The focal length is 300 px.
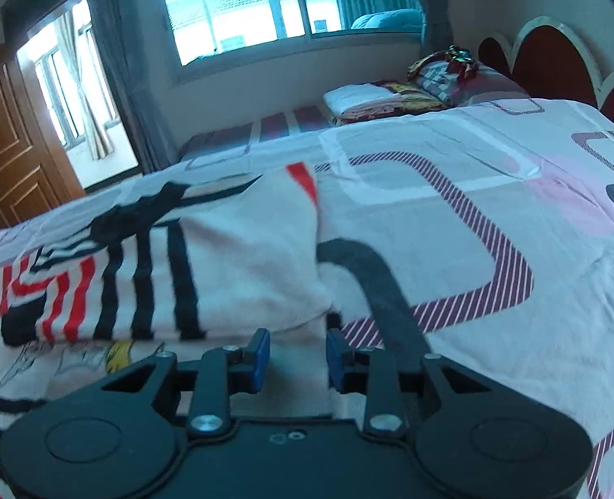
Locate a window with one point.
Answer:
(264, 17)

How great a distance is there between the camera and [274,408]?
134 mm

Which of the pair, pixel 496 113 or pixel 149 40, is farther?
pixel 149 40

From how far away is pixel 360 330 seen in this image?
168mm

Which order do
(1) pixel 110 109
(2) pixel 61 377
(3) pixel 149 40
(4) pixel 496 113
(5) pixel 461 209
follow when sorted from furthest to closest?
(1) pixel 110 109, (3) pixel 149 40, (4) pixel 496 113, (5) pixel 461 209, (2) pixel 61 377

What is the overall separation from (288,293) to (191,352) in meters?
0.072

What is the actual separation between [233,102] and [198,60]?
373mm

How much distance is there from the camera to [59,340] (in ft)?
0.598

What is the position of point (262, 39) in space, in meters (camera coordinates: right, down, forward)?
(-0.274, -1.347, 1.572)

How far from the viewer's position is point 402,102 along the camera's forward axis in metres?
1.135

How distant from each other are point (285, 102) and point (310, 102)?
0.155 metres

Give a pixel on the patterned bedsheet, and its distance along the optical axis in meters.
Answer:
(488,216), 0.227 meters

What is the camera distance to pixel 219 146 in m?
1.462

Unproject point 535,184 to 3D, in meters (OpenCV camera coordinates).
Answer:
(0.248, -0.074, 0.253)

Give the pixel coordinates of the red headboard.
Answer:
(550, 57)

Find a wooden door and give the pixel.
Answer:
(12, 151)

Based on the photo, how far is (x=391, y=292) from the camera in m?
0.185

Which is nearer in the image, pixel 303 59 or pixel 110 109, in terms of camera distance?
pixel 303 59

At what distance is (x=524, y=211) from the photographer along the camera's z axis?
22.2 cm

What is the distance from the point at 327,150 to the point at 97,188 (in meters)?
3.393

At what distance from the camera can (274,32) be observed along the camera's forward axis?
1.553 m
